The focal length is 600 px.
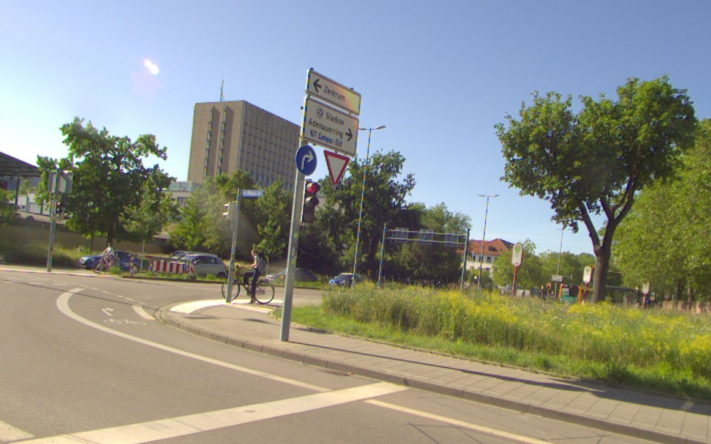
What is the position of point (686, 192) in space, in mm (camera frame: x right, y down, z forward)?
(21204, -1754, 39051)

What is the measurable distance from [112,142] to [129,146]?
2.72m

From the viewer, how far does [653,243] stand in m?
52.0

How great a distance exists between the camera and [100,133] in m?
52.4

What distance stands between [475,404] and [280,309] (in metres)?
10.8

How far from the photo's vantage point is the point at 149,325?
13.1 meters

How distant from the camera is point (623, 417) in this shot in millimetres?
8309

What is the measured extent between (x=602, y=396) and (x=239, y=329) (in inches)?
297

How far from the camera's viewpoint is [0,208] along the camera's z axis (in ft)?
145

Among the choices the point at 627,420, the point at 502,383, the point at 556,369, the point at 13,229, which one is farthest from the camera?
the point at 13,229

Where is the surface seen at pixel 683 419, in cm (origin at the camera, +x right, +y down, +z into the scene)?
(472, 274, 847)

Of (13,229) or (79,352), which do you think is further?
(13,229)

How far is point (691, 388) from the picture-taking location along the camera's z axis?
10.2 meters

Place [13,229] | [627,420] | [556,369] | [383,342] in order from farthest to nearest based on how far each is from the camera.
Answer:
[13,229], [383,342], [556,369], [627,420]

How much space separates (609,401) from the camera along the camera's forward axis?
9315mm

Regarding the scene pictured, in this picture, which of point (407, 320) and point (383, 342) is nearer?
point (383, 342)

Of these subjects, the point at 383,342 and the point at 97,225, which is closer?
the point at 383,342

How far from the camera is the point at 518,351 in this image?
12.9 meters

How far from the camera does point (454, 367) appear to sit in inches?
438

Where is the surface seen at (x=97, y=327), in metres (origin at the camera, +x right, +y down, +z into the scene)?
(-5.07, 2.01, 11.72)

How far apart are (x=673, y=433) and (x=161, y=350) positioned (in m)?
7.74

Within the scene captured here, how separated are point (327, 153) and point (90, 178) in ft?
145

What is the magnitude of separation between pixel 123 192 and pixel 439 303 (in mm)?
42034
